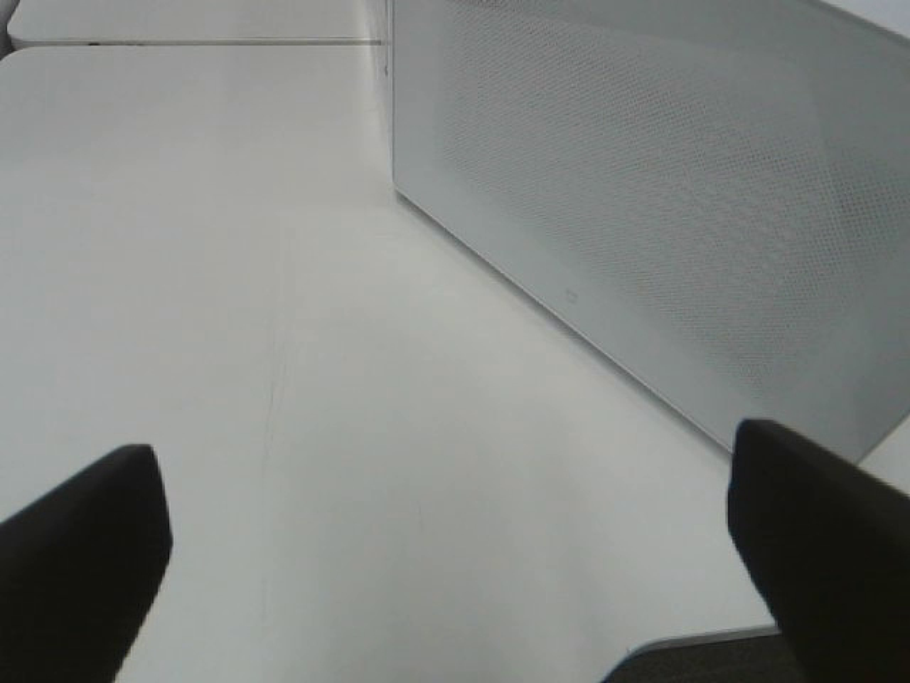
1. find the forward offset of the microwave near (683, 199) from the fingertips along the gripper's axis
Options: 22.7 centimetres | 13.4 centimetres
22.7 centimetres
2. Work out how far left or right the microwave near (683, 199) is from the claw.
Options: 11.3 centimetres right | 11.3 centimetres left
11.3 centimetres right
